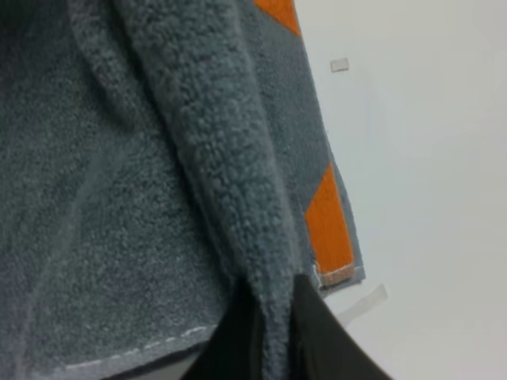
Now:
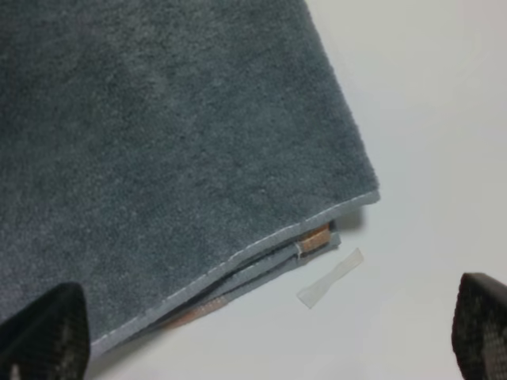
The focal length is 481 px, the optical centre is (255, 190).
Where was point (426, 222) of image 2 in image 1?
[454, 262]
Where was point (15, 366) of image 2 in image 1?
on the gripper
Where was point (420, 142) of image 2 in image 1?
[455, 176]
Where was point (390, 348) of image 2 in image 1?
out of view
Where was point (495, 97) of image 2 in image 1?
out of view
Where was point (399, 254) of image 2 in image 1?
[424, 294]
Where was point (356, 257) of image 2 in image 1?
[379, 294]
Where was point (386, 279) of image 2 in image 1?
[408, 320]
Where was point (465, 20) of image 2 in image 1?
out of view
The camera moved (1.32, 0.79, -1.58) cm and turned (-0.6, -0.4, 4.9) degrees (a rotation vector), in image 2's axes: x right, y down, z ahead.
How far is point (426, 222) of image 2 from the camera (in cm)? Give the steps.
In image 1: (454, 262)
Lens distortion: small
With the camera's turn undone = (454, 262) rotated by (0.6, 0.4, -4.9) degrees = (463, 240)
Shift in x = 463 - 426 = 37 px
Pixels from centre = 463 - 255 = 208 px
Depth = (focal length * move right - pixels from centre * move ahead) / shift = (481 * 1.32 - 208 * (-1.58)) / 37 = (634.92 - (-328.64)) / 37 = 963.56 / 37 = 26.0 cm
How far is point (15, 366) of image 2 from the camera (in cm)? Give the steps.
In image 1: it moves with the camera, so can't triangulate
Estimated depth ≈ 8.1 cm
